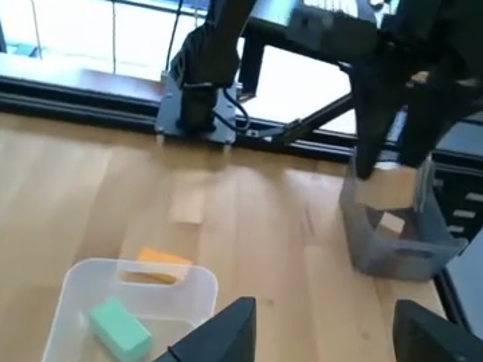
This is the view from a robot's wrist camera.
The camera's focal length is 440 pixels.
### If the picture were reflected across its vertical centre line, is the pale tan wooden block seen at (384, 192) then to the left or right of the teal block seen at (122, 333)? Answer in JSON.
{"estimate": "left"}

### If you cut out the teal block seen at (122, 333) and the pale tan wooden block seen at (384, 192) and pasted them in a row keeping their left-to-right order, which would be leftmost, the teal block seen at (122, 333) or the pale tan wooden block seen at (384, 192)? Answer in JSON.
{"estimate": "the teal block"}

